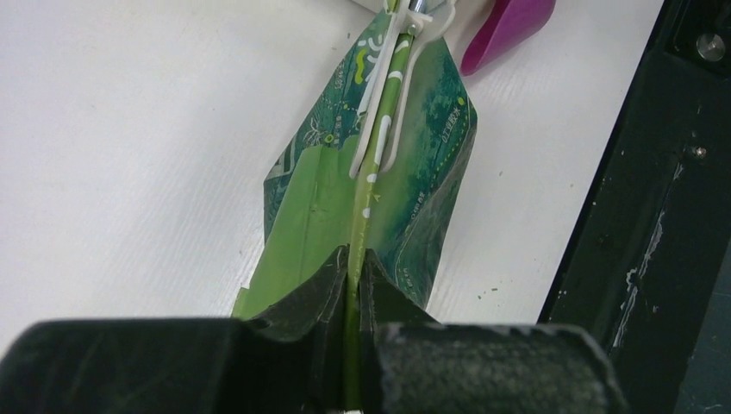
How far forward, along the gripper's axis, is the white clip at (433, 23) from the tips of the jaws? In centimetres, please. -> Roughly 7.0 cm
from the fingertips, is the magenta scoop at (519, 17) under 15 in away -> Yes
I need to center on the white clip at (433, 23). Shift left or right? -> Right
